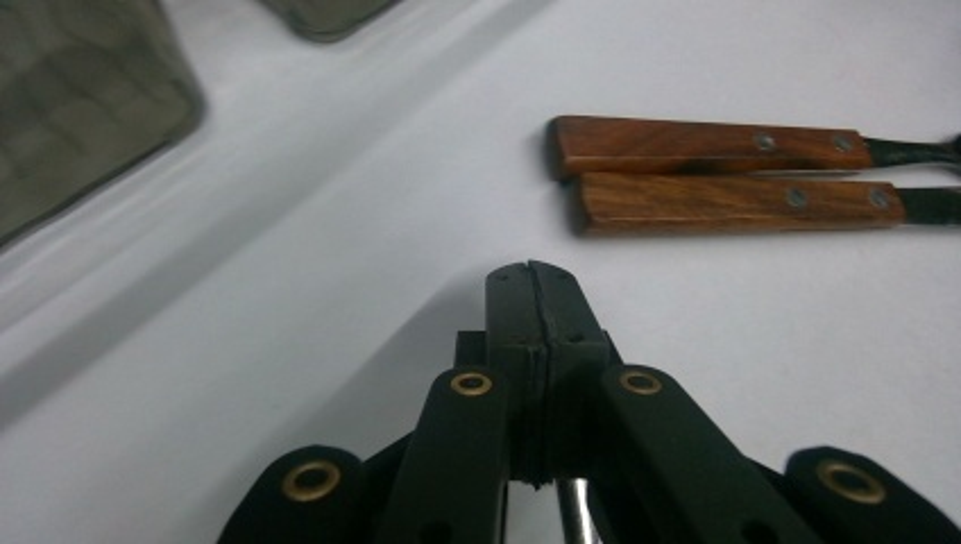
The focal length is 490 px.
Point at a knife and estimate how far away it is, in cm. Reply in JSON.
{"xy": [628, 202], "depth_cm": 12.1}
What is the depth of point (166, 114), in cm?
11.0
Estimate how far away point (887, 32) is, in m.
0.186
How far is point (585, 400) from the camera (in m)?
0.074
